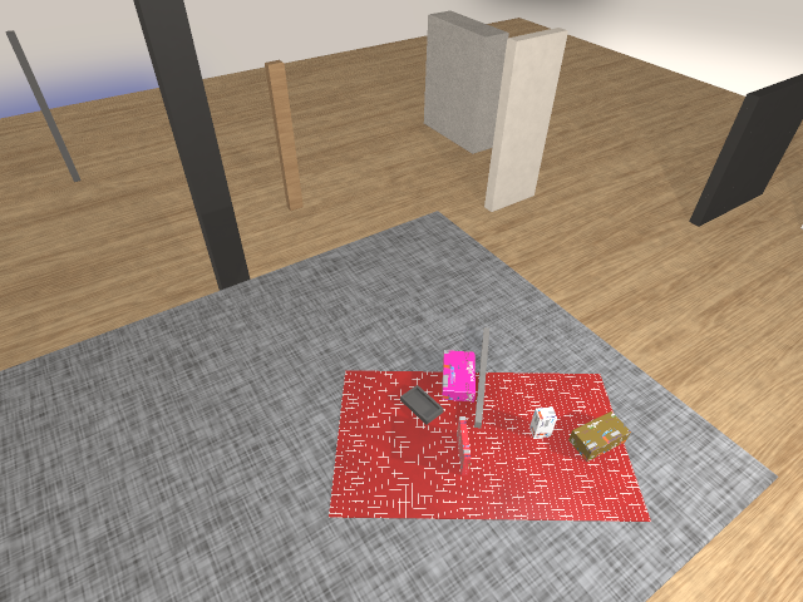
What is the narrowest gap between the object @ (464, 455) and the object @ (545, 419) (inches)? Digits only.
5.0
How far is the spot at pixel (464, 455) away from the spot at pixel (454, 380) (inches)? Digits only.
7.1
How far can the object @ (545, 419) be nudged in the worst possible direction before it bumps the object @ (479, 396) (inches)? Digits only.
3.5
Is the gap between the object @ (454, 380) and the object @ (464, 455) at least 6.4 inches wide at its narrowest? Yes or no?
No
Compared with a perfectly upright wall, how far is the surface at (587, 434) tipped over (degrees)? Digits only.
89
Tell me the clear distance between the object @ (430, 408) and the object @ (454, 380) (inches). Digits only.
0.7
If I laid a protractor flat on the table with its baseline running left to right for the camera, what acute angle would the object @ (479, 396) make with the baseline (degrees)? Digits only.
80
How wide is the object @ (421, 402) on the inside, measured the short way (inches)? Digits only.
1.4
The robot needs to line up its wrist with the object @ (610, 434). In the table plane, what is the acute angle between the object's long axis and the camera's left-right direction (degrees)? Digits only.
27
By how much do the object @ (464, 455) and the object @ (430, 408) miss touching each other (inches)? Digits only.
2.0
